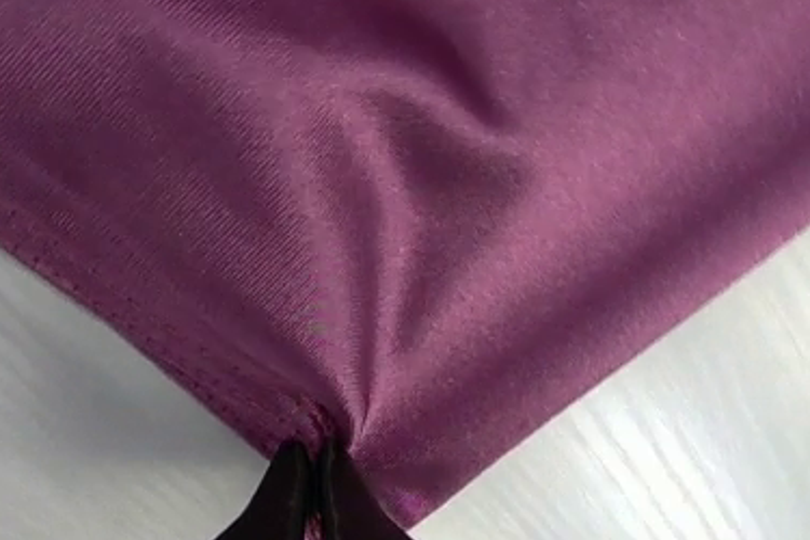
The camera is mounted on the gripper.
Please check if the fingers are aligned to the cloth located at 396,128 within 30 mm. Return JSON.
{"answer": false}
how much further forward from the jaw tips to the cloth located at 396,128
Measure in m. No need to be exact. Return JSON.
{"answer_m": 0.03}
